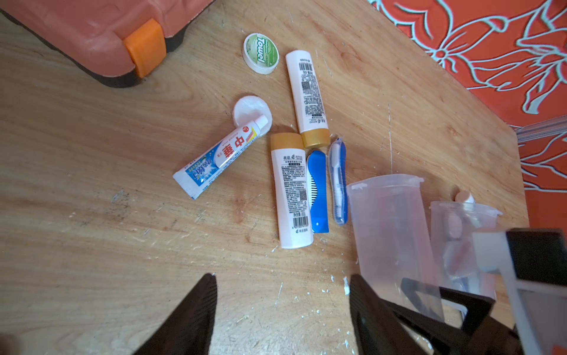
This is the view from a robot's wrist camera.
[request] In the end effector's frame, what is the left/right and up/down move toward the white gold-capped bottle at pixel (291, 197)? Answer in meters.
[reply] Right: 0.006 m; down: 0.032 m.
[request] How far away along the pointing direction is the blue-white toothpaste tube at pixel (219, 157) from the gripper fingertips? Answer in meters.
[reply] 0.117 m.
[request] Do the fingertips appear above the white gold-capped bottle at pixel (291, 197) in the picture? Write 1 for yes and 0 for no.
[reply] 0.
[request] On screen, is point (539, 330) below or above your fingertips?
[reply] Below.
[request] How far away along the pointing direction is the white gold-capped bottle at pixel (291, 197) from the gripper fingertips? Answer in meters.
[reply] 0.118 m.
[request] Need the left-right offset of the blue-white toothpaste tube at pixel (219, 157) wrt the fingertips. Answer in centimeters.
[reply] Left: 6.5 cm.
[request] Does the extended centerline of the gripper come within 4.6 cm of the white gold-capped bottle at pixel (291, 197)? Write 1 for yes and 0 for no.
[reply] 1
